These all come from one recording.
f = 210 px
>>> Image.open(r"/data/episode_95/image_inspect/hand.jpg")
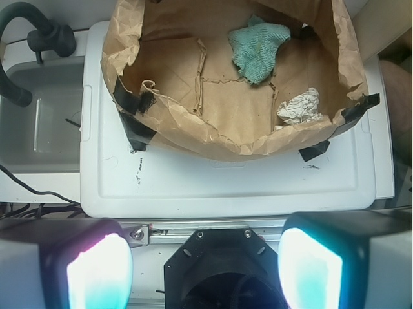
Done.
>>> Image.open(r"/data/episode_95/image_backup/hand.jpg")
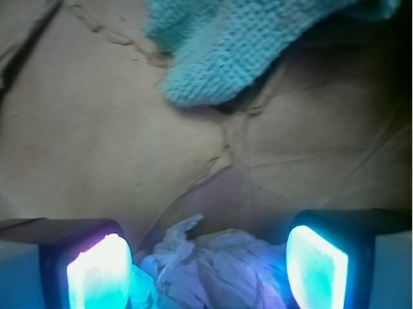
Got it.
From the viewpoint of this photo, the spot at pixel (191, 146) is 4 inches away.
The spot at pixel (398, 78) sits 3 inches from the camera.
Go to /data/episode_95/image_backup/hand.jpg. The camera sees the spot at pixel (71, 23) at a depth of 4 inches.
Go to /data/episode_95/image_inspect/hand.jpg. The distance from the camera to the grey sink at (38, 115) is 15 inches.
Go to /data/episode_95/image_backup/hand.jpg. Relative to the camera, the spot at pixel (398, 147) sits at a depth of 3 inches.
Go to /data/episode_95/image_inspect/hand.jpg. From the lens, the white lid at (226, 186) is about 11 inches away.
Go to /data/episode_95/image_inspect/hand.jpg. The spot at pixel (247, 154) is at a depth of 7 inches.
